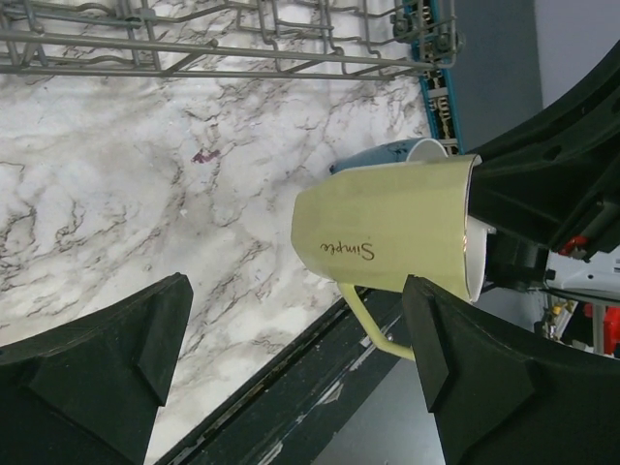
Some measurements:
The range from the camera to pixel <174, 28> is 29.2 cm.
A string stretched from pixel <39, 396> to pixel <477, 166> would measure 22.1 cm.
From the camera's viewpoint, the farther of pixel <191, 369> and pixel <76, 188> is pixel <191, 369>.
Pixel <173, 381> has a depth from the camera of 32.1 cm.
